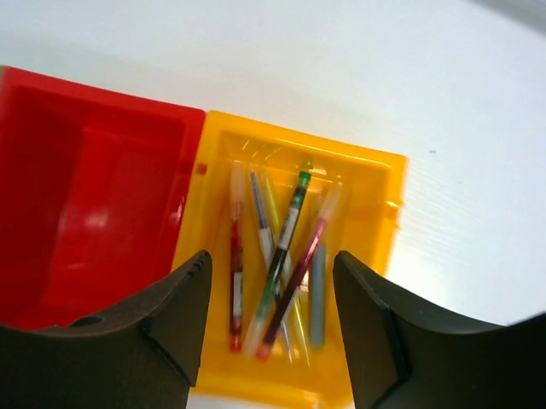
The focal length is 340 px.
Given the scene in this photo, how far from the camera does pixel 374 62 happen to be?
0.28 m

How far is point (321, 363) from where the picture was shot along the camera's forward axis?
0.25 meters

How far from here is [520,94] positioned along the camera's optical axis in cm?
28.2

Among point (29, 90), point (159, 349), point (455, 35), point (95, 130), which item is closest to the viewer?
point (159, 349)

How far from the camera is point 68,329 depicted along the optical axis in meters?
0.06

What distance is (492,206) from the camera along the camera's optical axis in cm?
27.5

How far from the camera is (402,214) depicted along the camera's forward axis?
272 mm

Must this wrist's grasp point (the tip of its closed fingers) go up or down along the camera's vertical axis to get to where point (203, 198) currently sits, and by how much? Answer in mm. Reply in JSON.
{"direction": "up", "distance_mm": 28}

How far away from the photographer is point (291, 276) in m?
0.24

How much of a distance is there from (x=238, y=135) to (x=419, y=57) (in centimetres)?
18.8

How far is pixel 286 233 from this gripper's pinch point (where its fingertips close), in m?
0.09

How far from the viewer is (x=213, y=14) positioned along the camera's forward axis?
0.917ft

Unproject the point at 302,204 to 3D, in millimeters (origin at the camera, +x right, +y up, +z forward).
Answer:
(19, 1, 258)

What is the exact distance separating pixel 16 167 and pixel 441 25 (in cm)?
33.9

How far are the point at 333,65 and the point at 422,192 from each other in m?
0.13

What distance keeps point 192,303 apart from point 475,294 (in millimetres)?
250

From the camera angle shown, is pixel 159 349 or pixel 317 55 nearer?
pixel 159 349

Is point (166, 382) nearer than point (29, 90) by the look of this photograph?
Yes

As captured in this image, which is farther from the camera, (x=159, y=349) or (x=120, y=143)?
(x=120, y=143)

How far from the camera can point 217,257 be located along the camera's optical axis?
251 millimetres

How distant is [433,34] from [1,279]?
0.37 m

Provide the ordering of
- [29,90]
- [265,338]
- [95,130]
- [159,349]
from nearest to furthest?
[159,349], [29,90], [265,338], [95,130]

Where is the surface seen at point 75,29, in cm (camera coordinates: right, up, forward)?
(-16.7, 14.7, 27.5)

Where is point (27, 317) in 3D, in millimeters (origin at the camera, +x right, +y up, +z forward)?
(-170, -76, 226)

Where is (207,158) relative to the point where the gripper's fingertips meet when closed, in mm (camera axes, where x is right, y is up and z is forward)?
(-37, 51, 41)

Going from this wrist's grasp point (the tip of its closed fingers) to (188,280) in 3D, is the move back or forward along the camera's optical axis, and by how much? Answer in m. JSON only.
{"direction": "back", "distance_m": 0.041}

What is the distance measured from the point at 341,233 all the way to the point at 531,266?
0.551 feet
